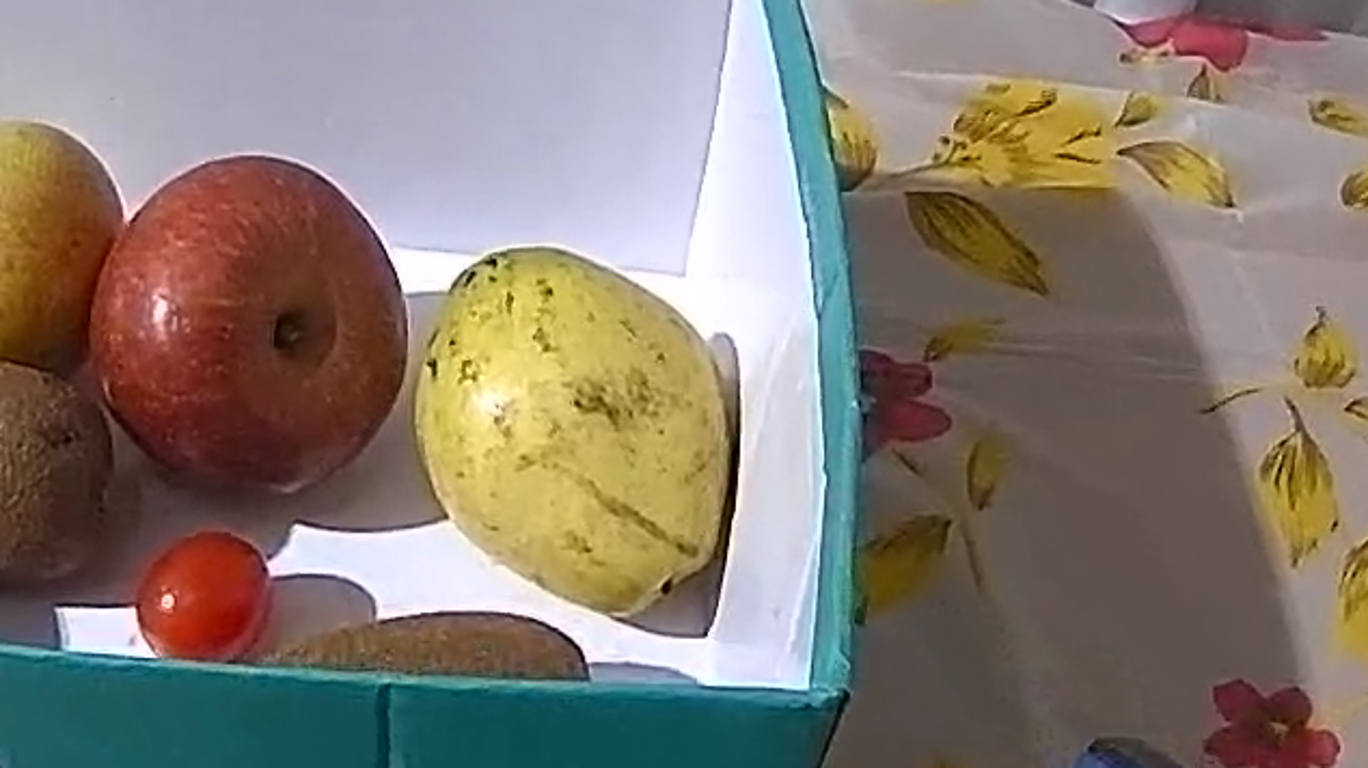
1. Teleop here, how wide is the red apple so I can set the jaws? It may not be in the frame, in which case answer "skip".
0.065 metres
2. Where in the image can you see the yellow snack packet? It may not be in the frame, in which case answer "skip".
skip
3. Locate the cherry tomato and estimate the distance from the camera (meters). It may not be in the frame, in which case answer "skip".
(199,594), 0.300 metres
4. Give a pixel on a yellow-green spotted fruit, and its distance along the optical axis in meters. It may not be in the frame, in which case answer "skip".
(572,426), 0.296 metres
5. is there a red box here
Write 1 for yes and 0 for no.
0
